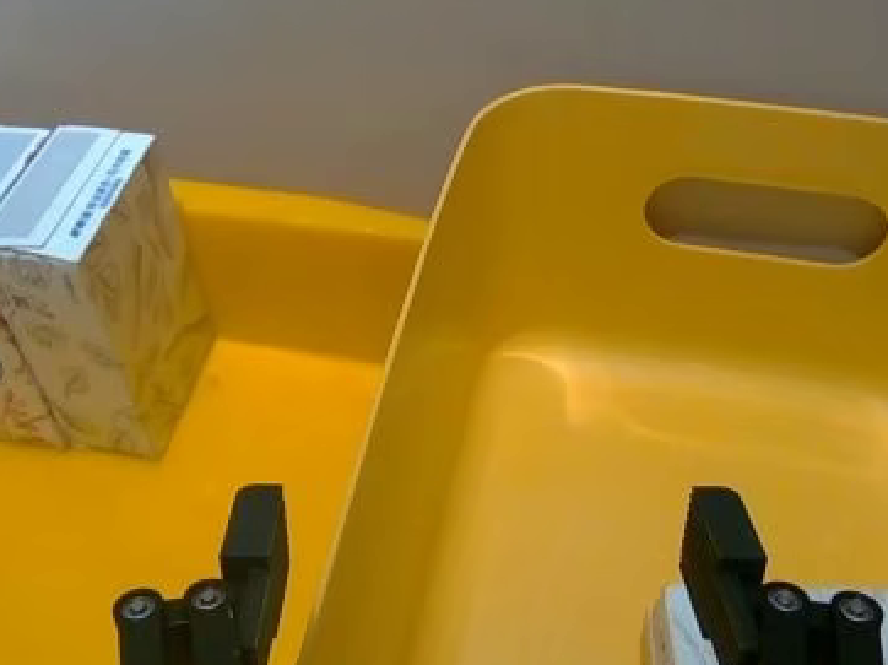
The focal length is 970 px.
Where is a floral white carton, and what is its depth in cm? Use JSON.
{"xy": [84, 256], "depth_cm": 27.4}
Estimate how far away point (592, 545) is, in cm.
32.9
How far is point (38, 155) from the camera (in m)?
0.304
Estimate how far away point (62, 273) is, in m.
0.276
